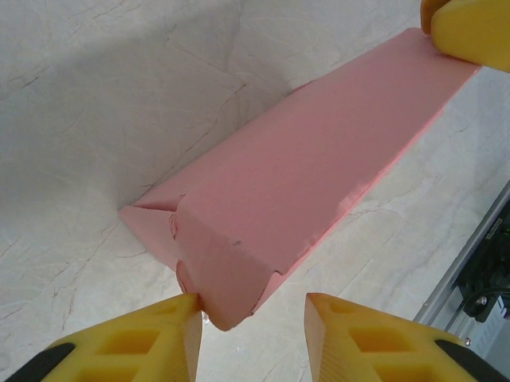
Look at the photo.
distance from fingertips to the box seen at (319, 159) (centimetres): 4.8
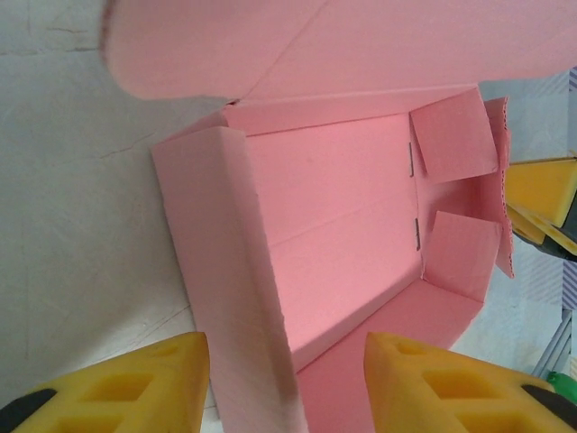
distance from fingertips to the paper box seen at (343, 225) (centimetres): 8.4
